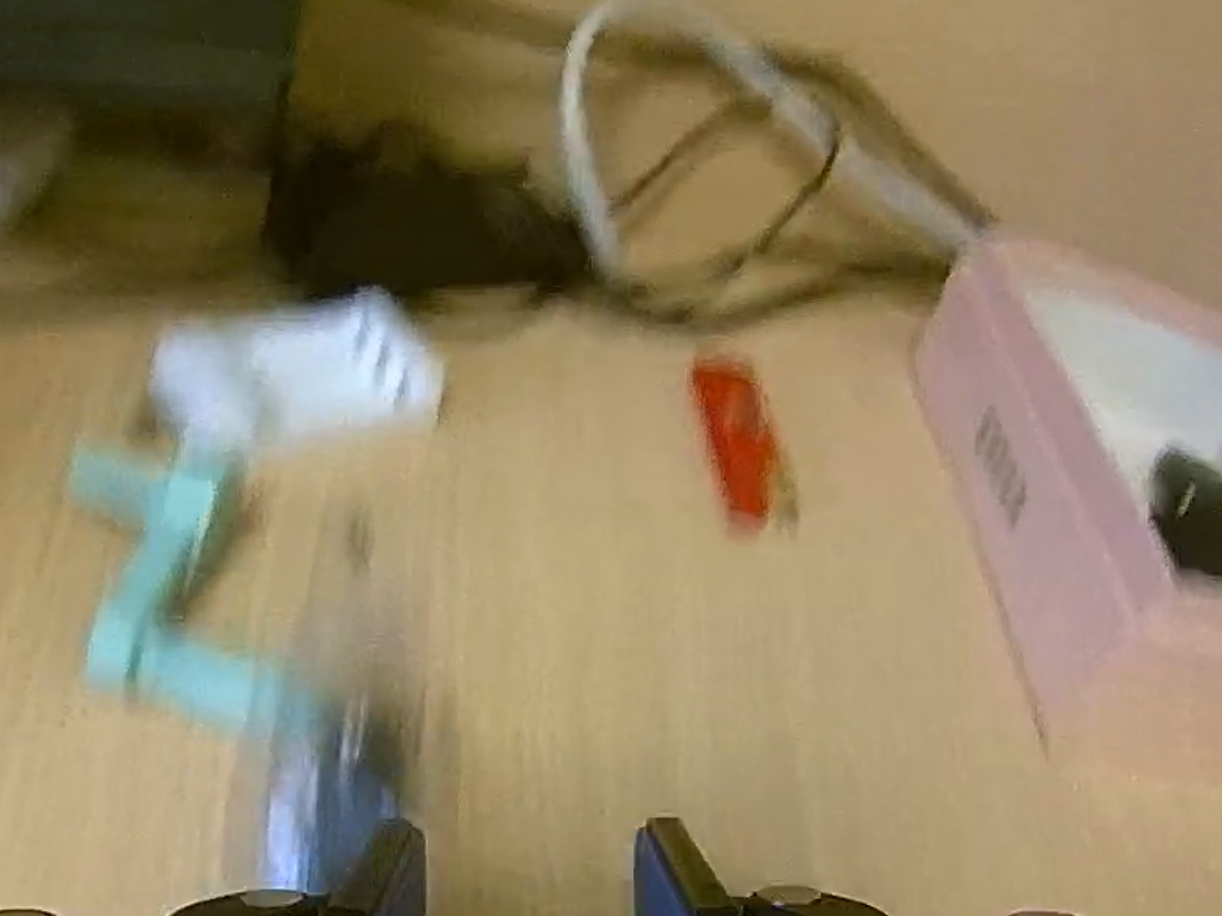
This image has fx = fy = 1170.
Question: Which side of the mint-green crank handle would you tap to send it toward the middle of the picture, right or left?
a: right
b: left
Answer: b

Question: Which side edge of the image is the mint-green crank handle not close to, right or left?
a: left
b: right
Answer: b

